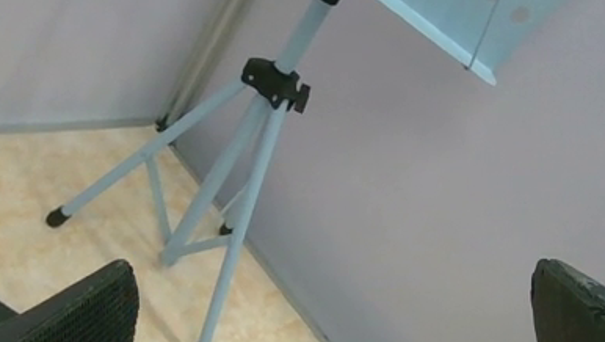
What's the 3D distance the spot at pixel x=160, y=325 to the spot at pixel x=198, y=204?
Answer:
142 mm.
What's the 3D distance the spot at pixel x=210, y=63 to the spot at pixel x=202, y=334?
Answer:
459 mm.
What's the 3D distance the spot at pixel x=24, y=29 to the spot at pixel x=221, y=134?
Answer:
322 mm.
